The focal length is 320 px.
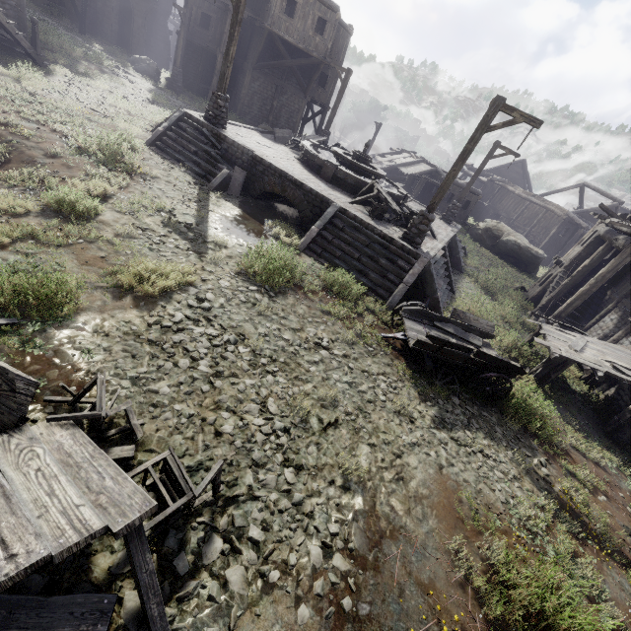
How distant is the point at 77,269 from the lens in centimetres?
596

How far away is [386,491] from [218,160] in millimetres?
12749

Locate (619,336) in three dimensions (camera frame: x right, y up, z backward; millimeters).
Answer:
(12164, -848, -12617)

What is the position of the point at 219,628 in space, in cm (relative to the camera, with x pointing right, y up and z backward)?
(-93, -304, -306)

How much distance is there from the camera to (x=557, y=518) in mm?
6043

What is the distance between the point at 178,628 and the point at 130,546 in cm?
95

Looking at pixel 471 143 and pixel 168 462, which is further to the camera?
pixel 471 143

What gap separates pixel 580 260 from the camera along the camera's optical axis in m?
16.2

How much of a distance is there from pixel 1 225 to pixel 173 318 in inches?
146

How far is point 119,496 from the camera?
2.90 meters

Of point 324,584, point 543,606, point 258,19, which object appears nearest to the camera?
point 324,584

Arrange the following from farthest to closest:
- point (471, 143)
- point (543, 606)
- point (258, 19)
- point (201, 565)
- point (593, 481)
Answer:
point (258, 19), point (471, 143), point (593, 481), point (543, 606), point (201, 565)

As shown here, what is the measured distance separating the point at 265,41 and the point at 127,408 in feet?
98.0

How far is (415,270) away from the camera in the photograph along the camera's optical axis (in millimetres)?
10430

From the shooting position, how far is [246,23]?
24922 mm

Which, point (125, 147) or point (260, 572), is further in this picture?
point (125, 147)

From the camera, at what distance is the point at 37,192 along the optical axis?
7.78 m

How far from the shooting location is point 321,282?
951 centimetres

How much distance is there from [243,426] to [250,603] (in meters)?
2.06

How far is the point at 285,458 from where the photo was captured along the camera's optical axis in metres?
4.71

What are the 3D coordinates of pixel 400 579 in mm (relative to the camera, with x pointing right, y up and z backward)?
(1099, -3399, -4066)

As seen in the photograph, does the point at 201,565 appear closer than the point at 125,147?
Yes

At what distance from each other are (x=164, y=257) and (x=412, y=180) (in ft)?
104
